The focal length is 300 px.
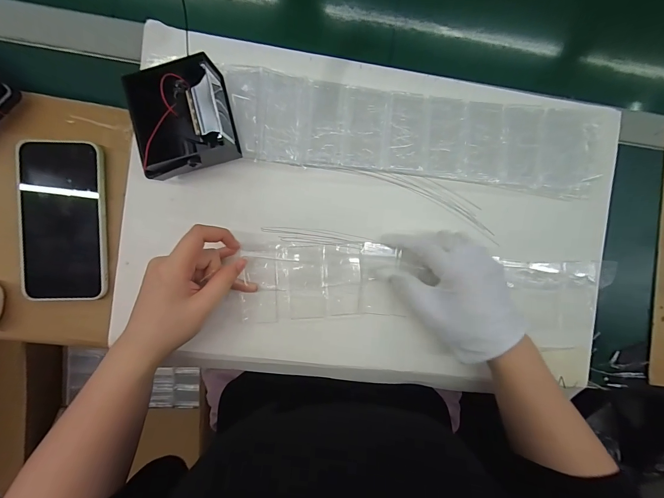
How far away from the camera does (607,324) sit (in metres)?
0.38

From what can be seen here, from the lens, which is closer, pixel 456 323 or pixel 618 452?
pixel 456 323

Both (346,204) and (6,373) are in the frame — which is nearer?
(346,204)

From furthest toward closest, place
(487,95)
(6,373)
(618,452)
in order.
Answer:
(6,373), (618,452), (487,95)

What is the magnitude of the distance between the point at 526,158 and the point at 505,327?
0.20 metres

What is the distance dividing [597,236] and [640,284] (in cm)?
8.4

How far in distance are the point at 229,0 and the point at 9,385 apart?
2.923 ft

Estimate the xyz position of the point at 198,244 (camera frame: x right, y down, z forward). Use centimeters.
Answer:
(-11.8, -0.4, 26.8)

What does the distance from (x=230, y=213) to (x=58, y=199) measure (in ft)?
0.53

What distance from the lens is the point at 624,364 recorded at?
0.39 metres

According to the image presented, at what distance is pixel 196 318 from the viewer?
0.27 meters

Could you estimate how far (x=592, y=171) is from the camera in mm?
365

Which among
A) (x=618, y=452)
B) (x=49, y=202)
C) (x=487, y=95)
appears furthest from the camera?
(x=618, y=452)

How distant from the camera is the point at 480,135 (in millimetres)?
346

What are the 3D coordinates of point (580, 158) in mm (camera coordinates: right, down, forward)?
(297, -108, 364)

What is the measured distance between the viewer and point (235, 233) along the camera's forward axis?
1.066ft

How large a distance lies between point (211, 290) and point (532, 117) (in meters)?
0.40

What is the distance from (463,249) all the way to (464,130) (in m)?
0.14

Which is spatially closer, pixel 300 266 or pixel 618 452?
pixel 300 266

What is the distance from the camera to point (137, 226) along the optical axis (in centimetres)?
31.6

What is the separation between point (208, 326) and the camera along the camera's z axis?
326 mm

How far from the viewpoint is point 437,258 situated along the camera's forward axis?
0.30 metres

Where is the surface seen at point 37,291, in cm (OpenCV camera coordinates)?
(-29.7, 4.3, 30.7)
